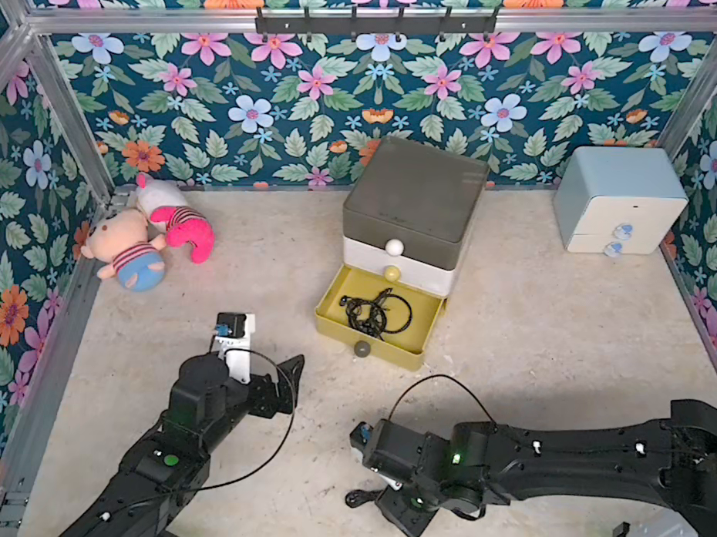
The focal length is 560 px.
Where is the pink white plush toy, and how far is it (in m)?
(167, 207), 1.067 m
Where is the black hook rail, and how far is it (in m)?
(308, 25), 0.936 m
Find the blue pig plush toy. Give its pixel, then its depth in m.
(119, 236), 1.053 m
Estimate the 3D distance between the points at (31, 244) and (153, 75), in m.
0.38
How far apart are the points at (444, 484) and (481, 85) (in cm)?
74.6
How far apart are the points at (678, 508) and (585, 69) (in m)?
0.83
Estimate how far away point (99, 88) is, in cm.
107.5
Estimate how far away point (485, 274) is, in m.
1.09
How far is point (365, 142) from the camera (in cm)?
117.1
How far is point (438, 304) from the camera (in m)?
0.98
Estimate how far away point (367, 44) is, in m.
1.01
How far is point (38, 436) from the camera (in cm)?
91.1
